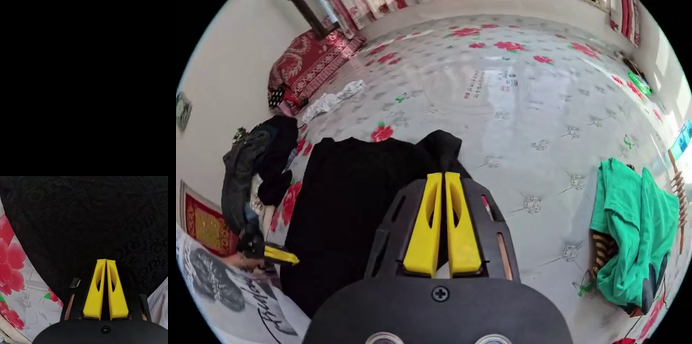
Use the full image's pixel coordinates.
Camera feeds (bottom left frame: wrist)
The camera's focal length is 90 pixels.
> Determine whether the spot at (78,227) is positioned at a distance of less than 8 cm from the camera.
No
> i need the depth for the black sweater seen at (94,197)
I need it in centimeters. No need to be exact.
15 cm
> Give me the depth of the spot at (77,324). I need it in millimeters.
50 mm
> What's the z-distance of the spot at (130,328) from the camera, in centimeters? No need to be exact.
4 cm
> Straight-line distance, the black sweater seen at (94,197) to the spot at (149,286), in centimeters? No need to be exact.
27 cm
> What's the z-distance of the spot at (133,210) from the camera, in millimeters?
156 mm
